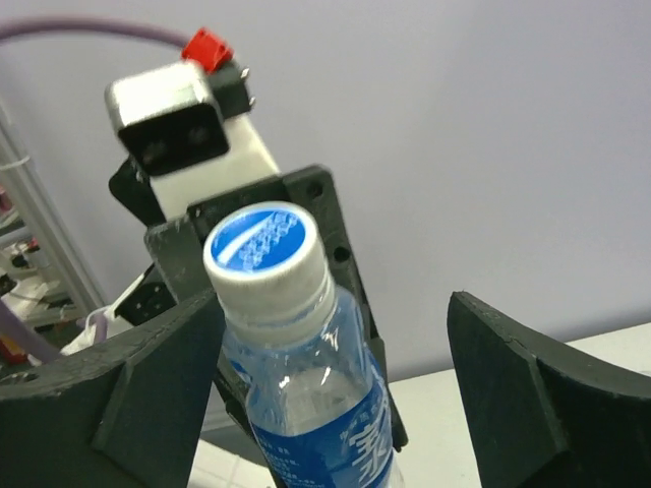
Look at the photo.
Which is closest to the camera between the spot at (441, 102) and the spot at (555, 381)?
The spot at (555, 381).
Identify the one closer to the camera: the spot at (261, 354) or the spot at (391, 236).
The spot at (261, 354).
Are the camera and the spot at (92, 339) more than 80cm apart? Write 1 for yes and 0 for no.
0
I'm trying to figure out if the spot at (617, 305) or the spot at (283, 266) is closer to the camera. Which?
The spot at (283, 266).
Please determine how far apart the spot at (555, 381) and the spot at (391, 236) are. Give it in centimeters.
60.2cm.
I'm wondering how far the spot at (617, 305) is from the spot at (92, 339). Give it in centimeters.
84.7cm.
